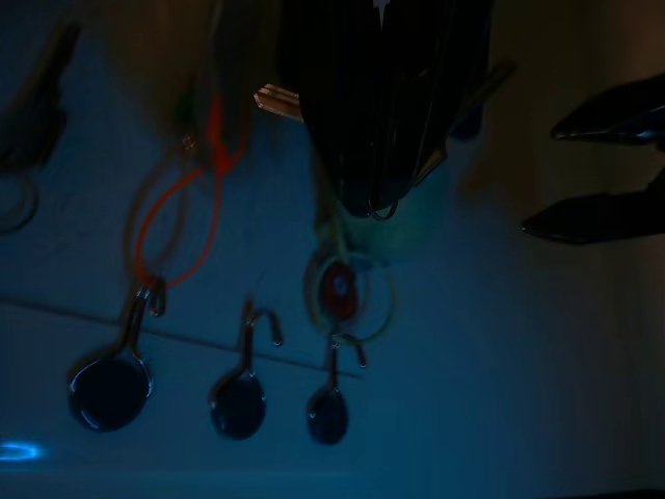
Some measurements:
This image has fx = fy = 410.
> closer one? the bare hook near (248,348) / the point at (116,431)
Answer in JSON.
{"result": "point at (116,431)"}
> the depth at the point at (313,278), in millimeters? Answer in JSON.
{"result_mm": 194}
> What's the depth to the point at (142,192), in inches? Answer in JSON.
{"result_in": 5.6}
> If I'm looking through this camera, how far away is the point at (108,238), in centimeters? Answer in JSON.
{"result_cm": 13.5}
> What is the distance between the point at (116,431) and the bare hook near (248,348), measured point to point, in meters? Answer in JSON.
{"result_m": 0.054}
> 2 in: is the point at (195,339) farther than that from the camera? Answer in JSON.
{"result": true}
